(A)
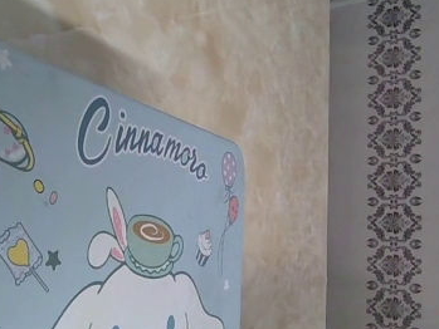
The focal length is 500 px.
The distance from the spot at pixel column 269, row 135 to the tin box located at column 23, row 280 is 393 mm.
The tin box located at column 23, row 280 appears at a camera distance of 127 mm.
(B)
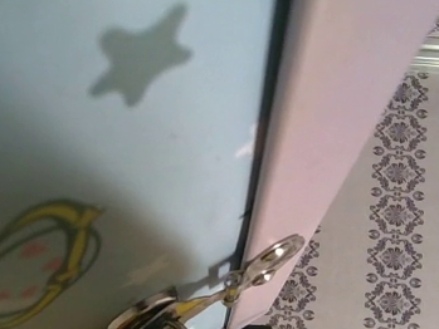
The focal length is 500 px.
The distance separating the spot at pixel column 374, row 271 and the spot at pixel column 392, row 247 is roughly 43 mm.
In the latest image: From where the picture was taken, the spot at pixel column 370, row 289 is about 672 mm away.
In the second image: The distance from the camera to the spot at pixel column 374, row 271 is 679 mm.
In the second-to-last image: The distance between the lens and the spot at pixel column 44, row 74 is 138 mm.
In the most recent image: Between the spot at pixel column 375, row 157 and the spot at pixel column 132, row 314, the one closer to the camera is the spot at pixel column 132, row 314.
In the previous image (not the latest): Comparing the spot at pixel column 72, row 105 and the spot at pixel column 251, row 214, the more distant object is the spot at pixel column 251, row 214.
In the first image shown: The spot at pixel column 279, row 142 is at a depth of 527 mm.
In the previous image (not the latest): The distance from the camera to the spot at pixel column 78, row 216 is 146 mm.
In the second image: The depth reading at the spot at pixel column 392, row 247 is 688 mm.
